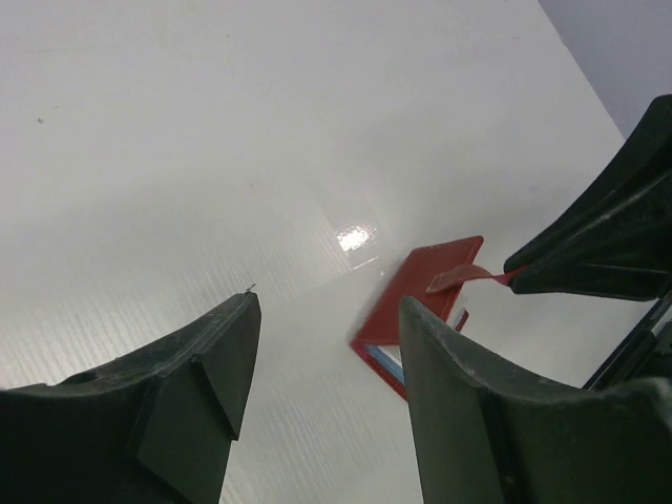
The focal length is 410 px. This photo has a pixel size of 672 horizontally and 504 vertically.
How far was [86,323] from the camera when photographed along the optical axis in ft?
0.838

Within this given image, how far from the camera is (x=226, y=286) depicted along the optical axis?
0.298 meters

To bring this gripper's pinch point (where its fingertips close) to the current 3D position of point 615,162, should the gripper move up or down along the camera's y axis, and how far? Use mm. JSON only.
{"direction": "up", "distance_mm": 65}

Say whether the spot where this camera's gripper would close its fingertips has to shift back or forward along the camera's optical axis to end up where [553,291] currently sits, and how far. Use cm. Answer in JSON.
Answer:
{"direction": "forward", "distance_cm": 9.0}

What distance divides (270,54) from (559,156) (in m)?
0.396

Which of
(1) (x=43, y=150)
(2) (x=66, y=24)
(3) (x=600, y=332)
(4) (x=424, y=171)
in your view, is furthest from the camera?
(3) (x=600, y=332)

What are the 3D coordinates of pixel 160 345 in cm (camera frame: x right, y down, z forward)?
(-4.1, 2.1, 9.2)

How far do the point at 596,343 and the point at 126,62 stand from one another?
1.788 ft

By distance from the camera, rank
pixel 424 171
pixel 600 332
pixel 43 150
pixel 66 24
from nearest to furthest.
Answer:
pixel 43 150, pixel 66 24, pixel 424 171, pixel 600 332

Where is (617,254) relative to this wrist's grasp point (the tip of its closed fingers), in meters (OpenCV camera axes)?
(0.155, -0.017, 0.065)

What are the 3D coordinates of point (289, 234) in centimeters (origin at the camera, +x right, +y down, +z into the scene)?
(-4.0, -1.7, 33.2)

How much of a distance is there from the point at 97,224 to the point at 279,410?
180 millimetres

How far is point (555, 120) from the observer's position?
566 millimetres

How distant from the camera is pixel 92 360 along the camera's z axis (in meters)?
0.251

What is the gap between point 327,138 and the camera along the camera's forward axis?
0.378 m

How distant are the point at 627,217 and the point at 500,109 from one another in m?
0.358

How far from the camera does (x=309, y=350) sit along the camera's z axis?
12.15 inches

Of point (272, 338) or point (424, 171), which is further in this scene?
point (424, 171)

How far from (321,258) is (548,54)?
21.46 inches

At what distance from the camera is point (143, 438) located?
64 millimetres

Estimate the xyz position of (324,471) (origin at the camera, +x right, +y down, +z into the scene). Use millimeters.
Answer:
(-9, 153, 286)

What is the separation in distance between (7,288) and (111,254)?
6.0 centimetres

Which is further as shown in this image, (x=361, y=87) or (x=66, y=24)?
(x=361, y=87)

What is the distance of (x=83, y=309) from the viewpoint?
10.12 inches

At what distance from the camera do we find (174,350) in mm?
89

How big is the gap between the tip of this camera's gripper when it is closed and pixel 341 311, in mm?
183

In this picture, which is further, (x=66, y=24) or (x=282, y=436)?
(x=66, y=24)
